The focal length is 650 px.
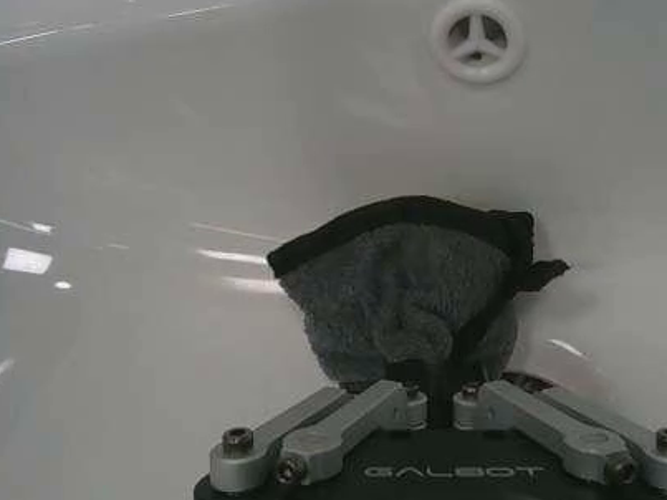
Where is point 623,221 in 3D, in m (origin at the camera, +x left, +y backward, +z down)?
(-0.099, -0.213, -0.010)

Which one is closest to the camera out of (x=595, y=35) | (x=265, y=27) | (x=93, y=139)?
(x=595, y=35)

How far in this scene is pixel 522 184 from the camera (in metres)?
0.221

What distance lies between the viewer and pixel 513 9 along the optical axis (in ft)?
0.620

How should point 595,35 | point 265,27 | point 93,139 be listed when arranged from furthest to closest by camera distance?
point 93,139
point 265,27
point 595,35

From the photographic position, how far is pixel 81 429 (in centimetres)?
28.4

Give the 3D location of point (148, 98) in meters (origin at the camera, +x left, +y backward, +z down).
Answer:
(0.071, -0.255, -0.059)

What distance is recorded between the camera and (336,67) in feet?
0.728

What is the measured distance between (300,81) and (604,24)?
0.340ft

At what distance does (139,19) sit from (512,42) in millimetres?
135

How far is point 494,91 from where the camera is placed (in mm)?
206

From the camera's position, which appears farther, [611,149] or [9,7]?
[9,7]

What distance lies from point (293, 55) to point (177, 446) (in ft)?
0.509

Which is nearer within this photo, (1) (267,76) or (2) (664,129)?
(2) (664,129)

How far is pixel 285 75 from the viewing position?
0.756 ft

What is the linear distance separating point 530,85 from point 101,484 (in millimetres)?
221

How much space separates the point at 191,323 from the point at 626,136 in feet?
0.615

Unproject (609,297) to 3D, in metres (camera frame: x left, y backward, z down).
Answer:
(-0.095, -0.217, 0.016)

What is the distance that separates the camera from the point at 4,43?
0.267 meters

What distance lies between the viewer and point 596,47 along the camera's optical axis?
18.7 cm

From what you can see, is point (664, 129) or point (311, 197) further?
point (311, 197)

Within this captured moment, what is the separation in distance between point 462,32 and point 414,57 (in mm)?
19

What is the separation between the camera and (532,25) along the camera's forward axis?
0.190 meters
